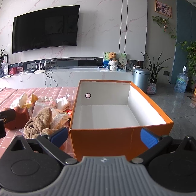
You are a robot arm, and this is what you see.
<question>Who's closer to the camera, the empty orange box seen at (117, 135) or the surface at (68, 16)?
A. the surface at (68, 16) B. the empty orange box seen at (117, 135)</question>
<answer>B</answer>
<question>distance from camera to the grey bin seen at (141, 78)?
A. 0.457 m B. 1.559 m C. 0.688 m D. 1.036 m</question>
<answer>B</answer>
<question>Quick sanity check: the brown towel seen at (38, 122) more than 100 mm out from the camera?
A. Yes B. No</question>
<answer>A</answer>
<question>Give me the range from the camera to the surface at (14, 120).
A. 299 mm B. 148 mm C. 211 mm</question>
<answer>A</answer>
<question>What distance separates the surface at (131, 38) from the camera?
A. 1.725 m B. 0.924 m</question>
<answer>A</answer>
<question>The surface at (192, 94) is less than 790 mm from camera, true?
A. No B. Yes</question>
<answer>A</answer>
